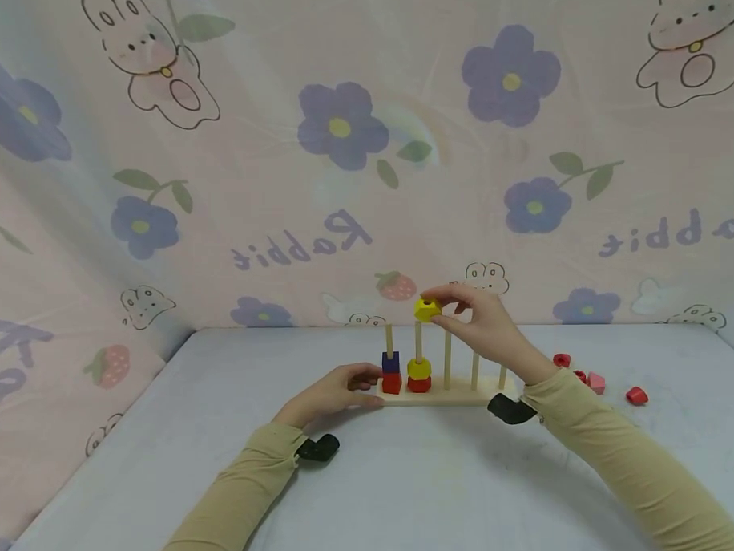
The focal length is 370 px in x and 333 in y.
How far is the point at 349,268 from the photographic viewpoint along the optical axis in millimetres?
640

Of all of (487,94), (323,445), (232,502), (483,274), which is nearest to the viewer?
(232,502)

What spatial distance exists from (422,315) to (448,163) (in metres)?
0.24

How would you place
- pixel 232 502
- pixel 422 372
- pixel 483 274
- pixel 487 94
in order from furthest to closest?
pixel 483 274, pixel 422 372, pixel 487 94, pixel 232 502

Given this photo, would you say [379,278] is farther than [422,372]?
Yes

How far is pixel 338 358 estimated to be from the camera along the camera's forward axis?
722 mm

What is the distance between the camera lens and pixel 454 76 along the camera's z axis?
0.44 metres

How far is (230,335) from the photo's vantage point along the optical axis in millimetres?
780

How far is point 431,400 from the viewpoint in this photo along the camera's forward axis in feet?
1.82

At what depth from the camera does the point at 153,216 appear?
62.4 centimetres

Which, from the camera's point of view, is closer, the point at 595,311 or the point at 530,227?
the point at 530,227

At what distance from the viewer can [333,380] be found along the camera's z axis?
543 mm

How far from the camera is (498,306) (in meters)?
0.41

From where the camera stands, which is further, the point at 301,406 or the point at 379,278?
the point at 379,278

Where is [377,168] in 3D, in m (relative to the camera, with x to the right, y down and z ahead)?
(0.016, -0.164, 0.516)

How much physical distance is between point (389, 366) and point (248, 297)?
33.1cm

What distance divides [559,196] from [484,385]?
1.115 ft

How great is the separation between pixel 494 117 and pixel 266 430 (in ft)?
1.70

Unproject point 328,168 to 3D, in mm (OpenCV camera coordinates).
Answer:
(-51, -163, 522)

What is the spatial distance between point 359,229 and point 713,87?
0.49 metres

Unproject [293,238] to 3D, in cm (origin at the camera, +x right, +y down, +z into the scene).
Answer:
(-11.4, -6.5, 60.8)

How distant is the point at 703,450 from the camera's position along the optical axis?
43.5cm

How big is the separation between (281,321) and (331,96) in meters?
0.48
